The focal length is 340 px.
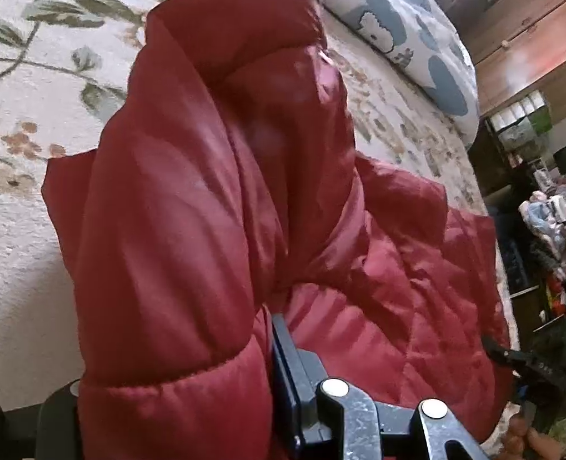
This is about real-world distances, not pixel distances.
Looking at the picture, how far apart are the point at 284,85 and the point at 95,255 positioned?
9.3cm

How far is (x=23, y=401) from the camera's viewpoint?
4.94 inches

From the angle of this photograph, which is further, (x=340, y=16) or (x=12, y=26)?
(x=340, y=16)

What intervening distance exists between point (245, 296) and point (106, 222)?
0.04 metres

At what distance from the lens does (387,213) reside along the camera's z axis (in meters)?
0.28

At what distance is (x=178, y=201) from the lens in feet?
0.26

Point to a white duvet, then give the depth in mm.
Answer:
[380, 10], 795 mm

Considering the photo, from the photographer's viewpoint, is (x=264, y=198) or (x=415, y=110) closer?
(x=264, y=198)

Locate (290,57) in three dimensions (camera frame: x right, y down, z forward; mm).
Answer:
(6, -69, 127)

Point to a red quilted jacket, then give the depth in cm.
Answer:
(224,214), 8.6 cm

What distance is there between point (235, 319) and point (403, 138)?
701mm

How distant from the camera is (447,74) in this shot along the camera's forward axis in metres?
1.01

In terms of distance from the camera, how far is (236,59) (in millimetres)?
116

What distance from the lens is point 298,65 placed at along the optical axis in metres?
0.13

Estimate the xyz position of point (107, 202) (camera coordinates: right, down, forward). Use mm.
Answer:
(-41, -7, 73)

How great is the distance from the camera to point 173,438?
6.0cm

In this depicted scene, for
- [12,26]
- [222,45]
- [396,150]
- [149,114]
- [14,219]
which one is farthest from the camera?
[396,150]

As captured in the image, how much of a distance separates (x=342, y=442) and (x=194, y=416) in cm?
3.3

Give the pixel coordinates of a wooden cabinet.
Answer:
(557,31)

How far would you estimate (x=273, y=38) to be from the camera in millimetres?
124
